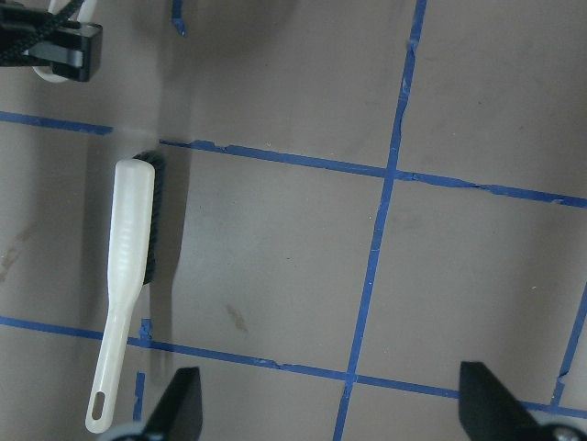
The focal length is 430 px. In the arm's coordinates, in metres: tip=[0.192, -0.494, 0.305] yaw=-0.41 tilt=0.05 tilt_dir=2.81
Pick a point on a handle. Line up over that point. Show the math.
Handle: pixel (105, 388)
Spot straight below the gripper: (321, 240)
Error right in the picture ≈ -0.216 m
Error up in the picture ≈ -0.133 m
Picture right, in the arm's axes = (cos(yaw), sin(yaw)) = (cos(-0.41), sin(-0.41)) = (0.917, -0.399)
Picture up, in the arm's axes = (-sin(yaw), cos(yaw)) = (0.399, 0.917)
Move = error right × picture right + error up × picture up = -0.216 × (0.917, -0.399) + (-0.133) × (0.399, 0.917) = (-0.251, -0.036) m
Goal = tip + move = (0.192, -0.494) + (-0.251, -0.036) = (-0.059, -0.530) m
Length of the move = √((-0.251)² + (-0.036)²) = 0.254 m
Lined up before moving (within 0.02 m)? 0.254 ≥ 0.02, so no
